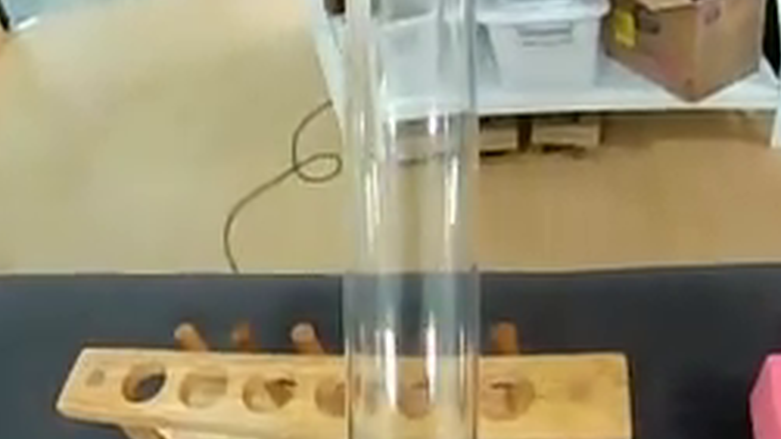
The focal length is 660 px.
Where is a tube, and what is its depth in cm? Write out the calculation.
Pixel: (406, 48)
Endpoints: (346, 393), (474, 393)
Span in pixels = 474 - 346 = 128 px
Real span ≈ 2.1 cm
Depth = focal length × real span / span in pixels = 660 × 2.1 / 128 = 10.8 cm
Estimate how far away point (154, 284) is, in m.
0.418
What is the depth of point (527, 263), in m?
1.418
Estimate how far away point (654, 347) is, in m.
0.333
